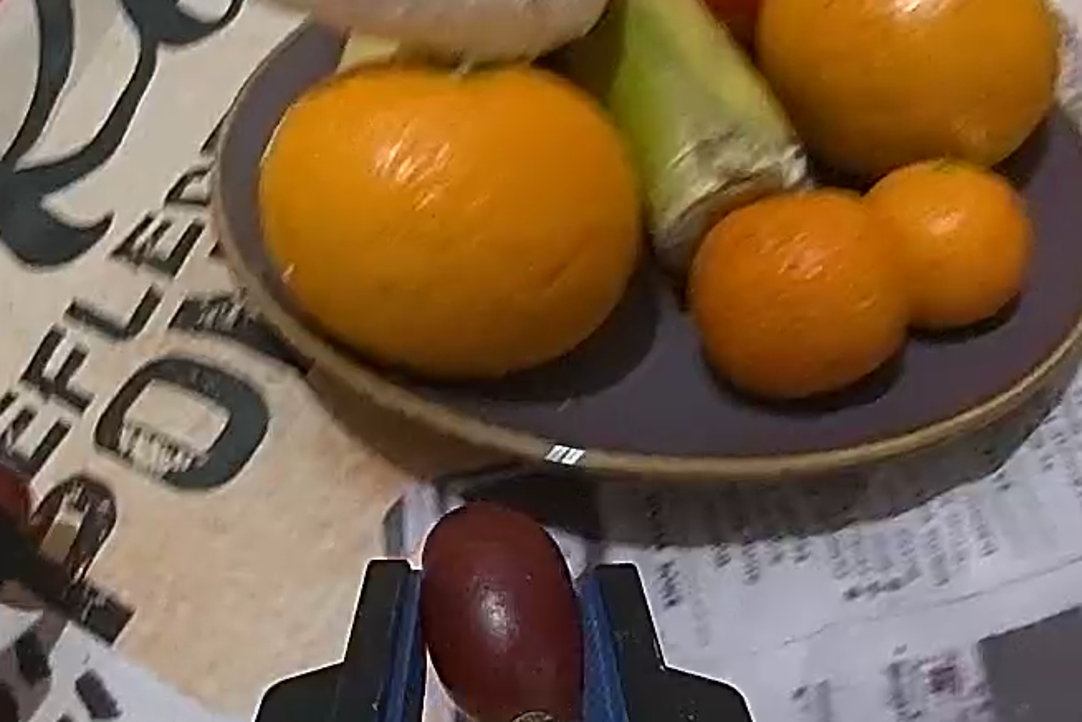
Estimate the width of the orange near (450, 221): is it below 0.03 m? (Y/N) N
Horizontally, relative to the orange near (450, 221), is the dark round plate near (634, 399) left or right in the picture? Right
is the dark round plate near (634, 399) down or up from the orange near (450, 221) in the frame Down
